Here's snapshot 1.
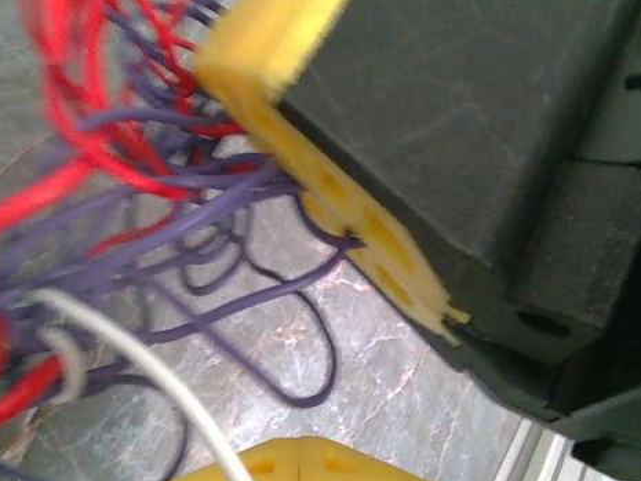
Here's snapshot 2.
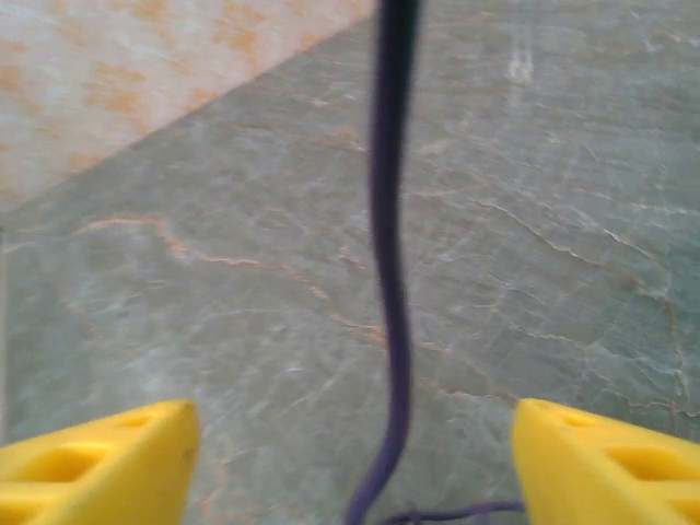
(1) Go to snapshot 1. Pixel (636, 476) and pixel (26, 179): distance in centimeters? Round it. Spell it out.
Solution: Fourteen centimetres.
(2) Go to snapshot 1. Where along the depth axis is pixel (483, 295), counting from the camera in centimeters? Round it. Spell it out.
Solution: Six centimetres.
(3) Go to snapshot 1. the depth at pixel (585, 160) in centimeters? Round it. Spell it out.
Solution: Six centimetres.
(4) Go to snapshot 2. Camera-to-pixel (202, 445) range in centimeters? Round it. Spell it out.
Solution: Nineteen centimetres.
